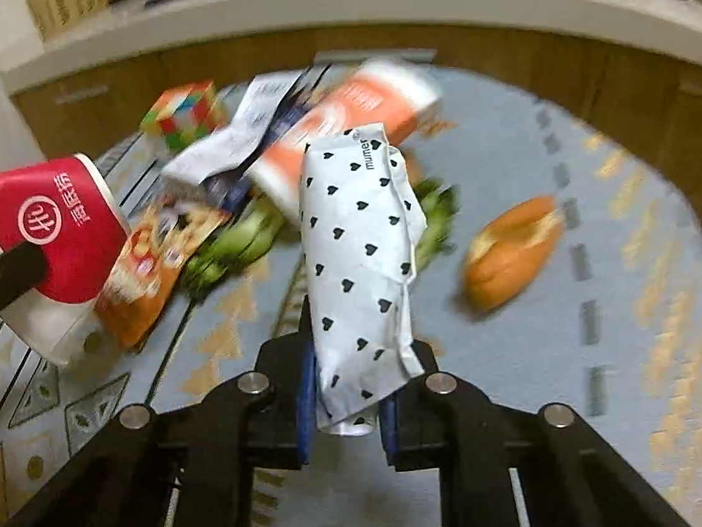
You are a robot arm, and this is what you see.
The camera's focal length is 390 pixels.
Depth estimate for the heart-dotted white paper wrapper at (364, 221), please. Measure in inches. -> Approximately 4.0 in.
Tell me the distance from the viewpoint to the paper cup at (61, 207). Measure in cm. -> The paper cup at (61, 207) sits about 12.5 cm away.
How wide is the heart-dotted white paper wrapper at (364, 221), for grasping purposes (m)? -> My estimate is 0.028 m.
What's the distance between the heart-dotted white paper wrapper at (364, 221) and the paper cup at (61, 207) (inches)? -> It comes to 4.8 in.
